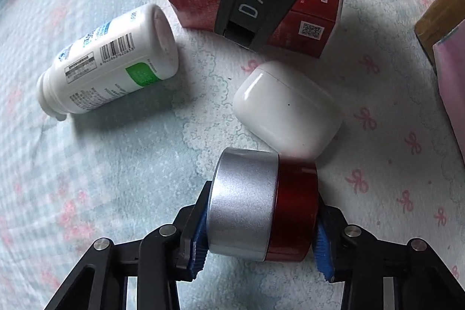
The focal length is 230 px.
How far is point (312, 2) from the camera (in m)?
0.104
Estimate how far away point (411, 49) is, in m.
0.144
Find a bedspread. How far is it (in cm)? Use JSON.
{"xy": [74, 200], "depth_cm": 13.0}
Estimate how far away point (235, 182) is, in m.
0.094
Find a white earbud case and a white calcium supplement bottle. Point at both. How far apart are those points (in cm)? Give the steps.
White earbud case: at (286, 108), depth ≈ 12.2 cm
White calcium supplement bottle: at (112, 62), depth ≈ 10.7 cm
Gap across the image ≈ 10.2 cm
Depth gap = 12.2 - 10.7 = 1.5 cm
Distance = √(gap across the image² + depth gap²) = √(10.2² + 1.5²) = 10.3 cm
